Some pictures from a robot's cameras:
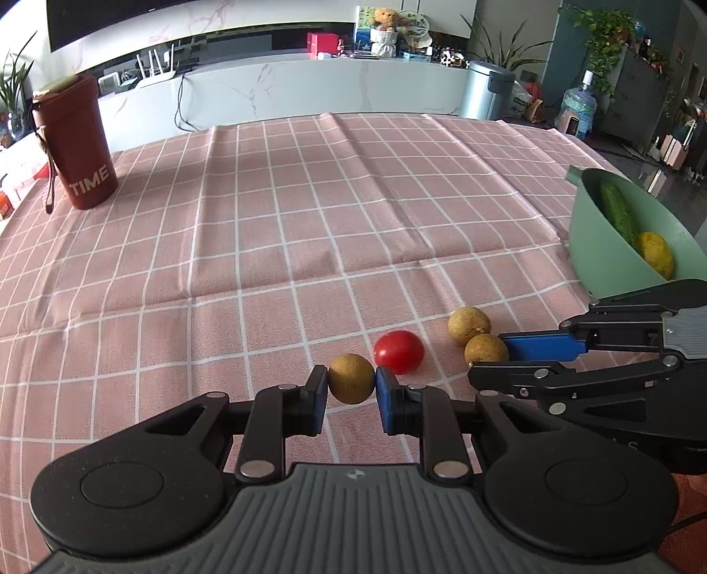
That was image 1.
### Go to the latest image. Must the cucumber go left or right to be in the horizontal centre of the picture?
left

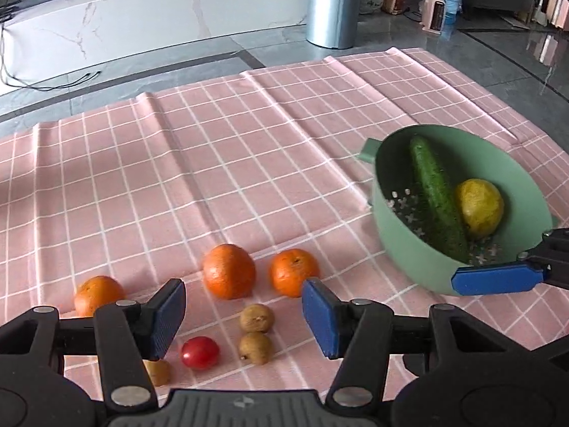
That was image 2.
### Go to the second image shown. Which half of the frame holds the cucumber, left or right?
right

